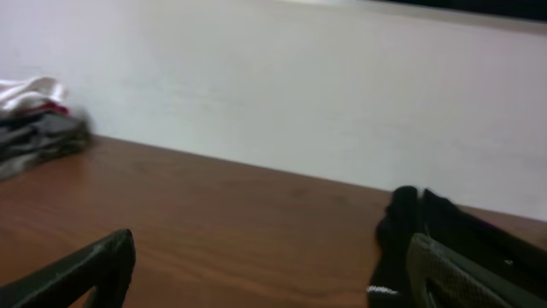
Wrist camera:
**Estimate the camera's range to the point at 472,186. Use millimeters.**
That's 600 mm.

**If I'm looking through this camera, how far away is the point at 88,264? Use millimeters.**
Approximately 72 mm.

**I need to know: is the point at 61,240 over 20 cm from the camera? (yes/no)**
Yes

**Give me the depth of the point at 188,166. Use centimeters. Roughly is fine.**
About 61 cm from the camera.

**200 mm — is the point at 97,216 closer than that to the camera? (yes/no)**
No

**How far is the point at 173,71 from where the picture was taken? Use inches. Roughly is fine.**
Around 24 in.

